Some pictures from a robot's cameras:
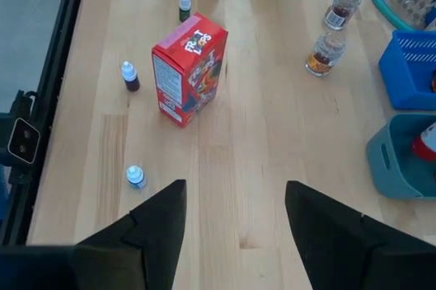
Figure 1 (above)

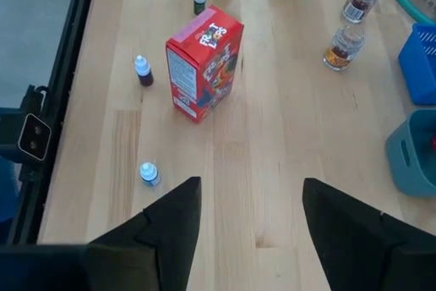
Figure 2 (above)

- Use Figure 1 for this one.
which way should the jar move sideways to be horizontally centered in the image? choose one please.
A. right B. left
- B. left
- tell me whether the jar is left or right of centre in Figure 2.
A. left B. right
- B. right
